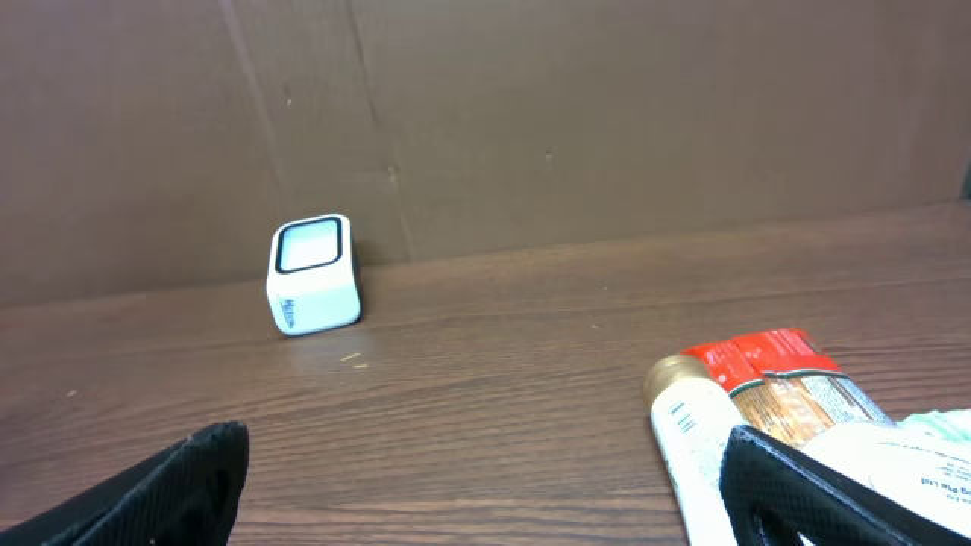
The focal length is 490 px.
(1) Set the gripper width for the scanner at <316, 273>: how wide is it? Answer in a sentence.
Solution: It's about 93 mm across.
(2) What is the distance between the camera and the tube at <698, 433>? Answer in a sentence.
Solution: The depth is 272 mm.
